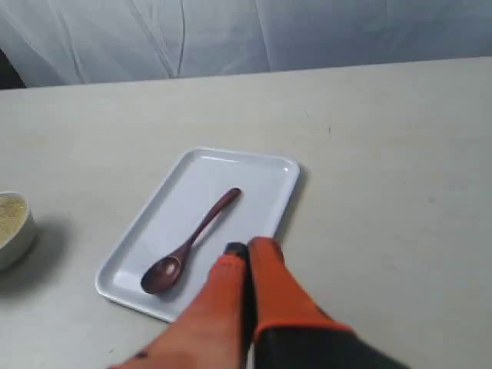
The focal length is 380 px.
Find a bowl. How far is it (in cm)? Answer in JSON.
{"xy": [18, 226], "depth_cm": 52.2}
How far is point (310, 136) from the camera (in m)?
0.58
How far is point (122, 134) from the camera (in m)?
0.70
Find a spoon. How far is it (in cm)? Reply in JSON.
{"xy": [163, 274], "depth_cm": 44.1}
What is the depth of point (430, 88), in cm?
59.6
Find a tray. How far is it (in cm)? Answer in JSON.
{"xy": [205, 172], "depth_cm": 57.3}
